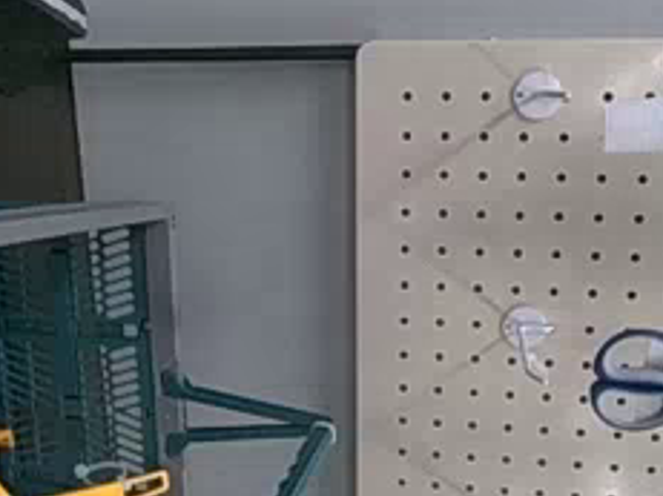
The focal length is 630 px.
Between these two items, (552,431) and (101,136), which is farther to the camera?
(101,136)

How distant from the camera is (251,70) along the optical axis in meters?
0.526

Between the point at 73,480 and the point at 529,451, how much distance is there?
1.155 ft

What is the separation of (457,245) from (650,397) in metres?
0.174

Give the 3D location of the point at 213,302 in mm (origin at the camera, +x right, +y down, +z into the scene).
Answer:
(-105, 50, 574)

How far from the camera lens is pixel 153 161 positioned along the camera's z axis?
0.563 metres

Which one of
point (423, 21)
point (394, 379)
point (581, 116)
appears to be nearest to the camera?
point (581, 116)

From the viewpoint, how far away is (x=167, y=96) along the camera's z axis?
548 mm

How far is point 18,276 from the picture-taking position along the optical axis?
1.495 ft

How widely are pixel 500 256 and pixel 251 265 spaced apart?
219 mm

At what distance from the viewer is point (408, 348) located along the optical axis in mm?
500

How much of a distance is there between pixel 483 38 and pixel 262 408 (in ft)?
1.033

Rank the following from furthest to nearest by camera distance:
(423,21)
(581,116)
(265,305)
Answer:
(265,305)
(423,21)
(581,116)

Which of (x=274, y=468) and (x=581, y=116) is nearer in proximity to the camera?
(x=581, y=116)

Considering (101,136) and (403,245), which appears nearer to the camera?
(403,245)

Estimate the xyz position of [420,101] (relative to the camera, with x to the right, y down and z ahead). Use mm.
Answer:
(67, -109, 466)

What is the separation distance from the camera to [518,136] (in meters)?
0.452

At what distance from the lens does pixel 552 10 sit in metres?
0.452

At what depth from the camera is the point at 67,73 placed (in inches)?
22.27

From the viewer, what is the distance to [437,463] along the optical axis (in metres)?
0.510

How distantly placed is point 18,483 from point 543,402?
0.409 metres

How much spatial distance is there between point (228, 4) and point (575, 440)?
44.2cm

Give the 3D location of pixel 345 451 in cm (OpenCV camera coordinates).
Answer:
(1.4, 18.8, 56.7)
